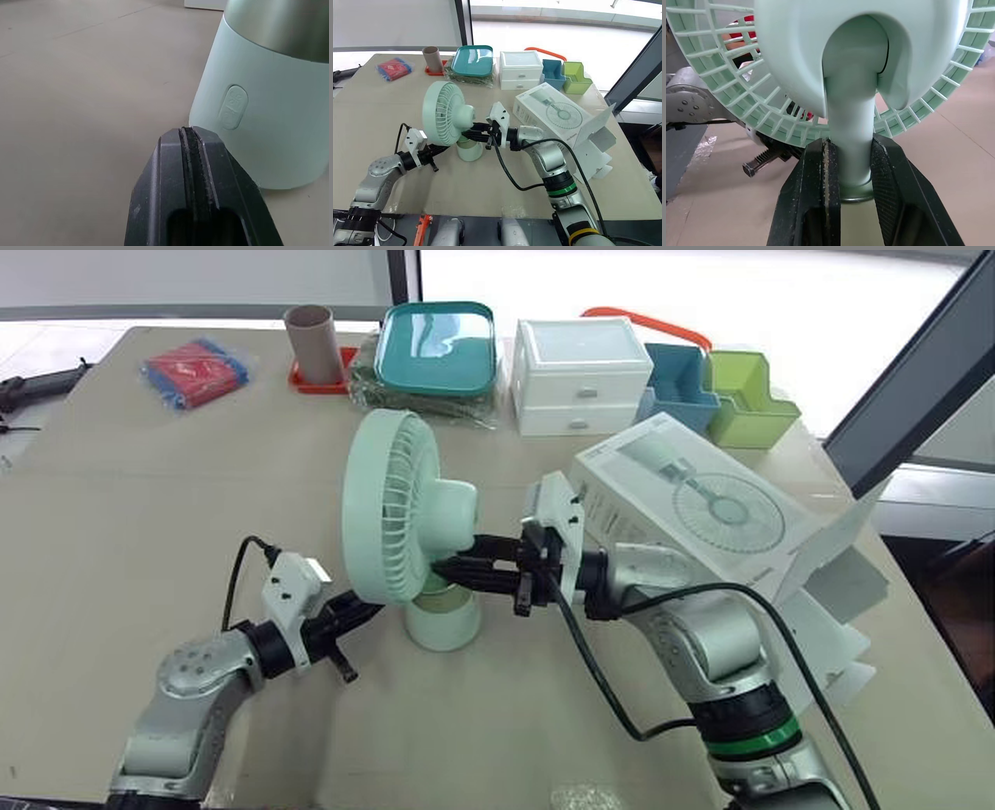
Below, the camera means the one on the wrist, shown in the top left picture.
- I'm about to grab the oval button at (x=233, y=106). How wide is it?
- 0.4 in
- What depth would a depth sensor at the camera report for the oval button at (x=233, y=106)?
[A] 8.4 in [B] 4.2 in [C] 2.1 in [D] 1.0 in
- [B]
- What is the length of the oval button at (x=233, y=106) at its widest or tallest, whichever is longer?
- 0.8 in
